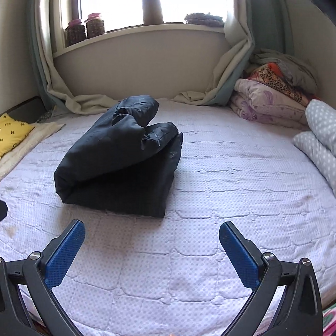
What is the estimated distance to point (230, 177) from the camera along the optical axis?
364 mm

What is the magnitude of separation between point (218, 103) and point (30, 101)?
1369mm

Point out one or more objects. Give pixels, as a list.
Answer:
- sill (144, 29)

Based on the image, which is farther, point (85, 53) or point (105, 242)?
point (85, 53)

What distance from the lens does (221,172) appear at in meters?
0.379

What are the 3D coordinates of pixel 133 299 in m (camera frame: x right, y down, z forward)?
(-0.042, 0.181, 0.161)

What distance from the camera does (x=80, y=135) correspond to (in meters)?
0.633

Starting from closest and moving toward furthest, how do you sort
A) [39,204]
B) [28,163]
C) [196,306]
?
[196,306] → [39,204] → [28,163]

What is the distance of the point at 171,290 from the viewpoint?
174 mm

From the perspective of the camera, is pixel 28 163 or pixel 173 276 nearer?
pixel 173 276

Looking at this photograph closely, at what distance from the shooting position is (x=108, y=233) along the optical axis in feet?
0.834

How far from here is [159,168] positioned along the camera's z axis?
0.290 meters

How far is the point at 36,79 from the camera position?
79.0cm

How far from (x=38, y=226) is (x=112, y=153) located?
253 mm

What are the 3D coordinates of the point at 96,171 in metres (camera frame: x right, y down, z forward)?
(-0.123, 0.005, 0.258)

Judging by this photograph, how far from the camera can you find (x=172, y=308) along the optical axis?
0.150 m

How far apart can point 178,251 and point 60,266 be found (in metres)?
0.195

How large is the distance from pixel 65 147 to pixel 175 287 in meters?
0.630
